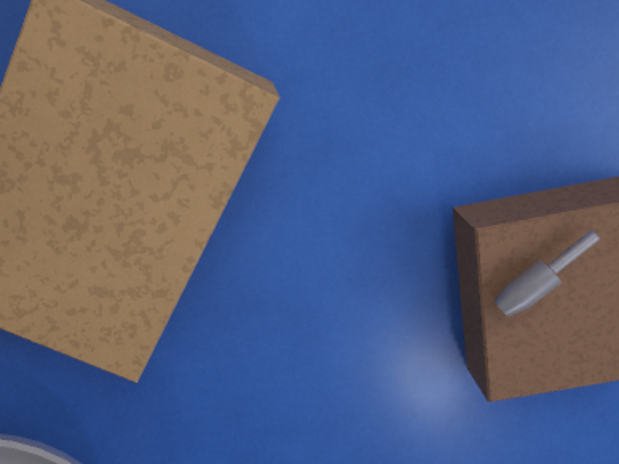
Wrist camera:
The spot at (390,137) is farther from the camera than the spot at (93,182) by 1.7 inches.
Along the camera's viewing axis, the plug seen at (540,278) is 8.6 inches out.
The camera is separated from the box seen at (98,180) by 7.3 inches.
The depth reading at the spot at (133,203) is 7.5 inches.
